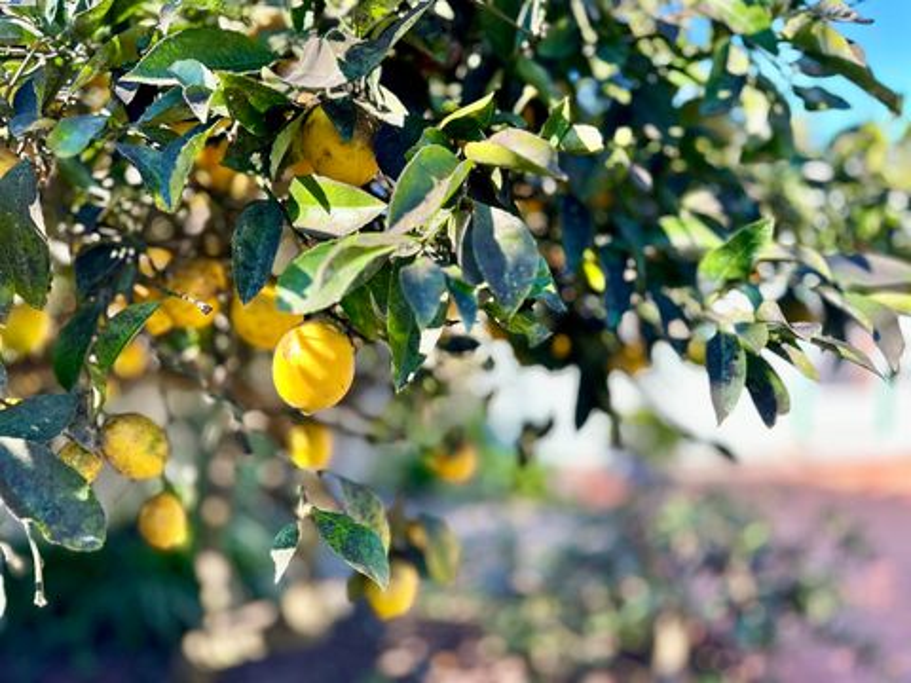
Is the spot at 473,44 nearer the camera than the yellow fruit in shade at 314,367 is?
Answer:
no
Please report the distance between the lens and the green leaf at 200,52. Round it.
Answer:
about 118 cm
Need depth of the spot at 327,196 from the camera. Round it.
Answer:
about 115 cm
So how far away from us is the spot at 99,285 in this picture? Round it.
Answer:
about 139 cm
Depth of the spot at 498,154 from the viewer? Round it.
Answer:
about 112 cm
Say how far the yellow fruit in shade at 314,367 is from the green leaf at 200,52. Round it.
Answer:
about 24 cm
